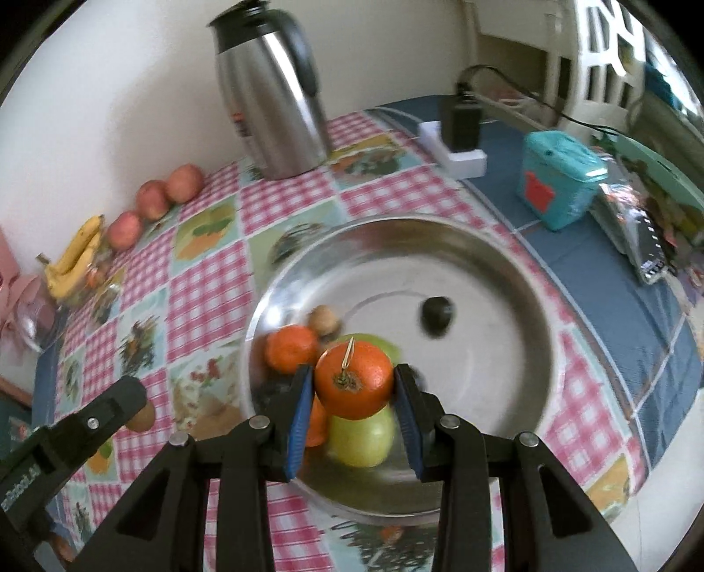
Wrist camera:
If this were one lens of a stereo pair, which would show the smaller disparity between left and right images: the orange at (355, 392) or the white block at (470, 163)? Return JSON. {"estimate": "the white block"}
Suppose the white block at (470, 163) were placed in the orange at (355, 392)'s spot. Would it appear larger in the camera image than it does now? Return JSON. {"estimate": "yes"}
Exchanging the white block at (470, 163) with the orange at (355, 392), does the orange at (355, 392) travel toward the image's left or right side? Return JSON. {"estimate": "right"}
Which direction, left or right as seen by the camera, moves the white block at (470, 163) horizontally farther from the orange at (355, 392)? Return JSON. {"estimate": "right"}
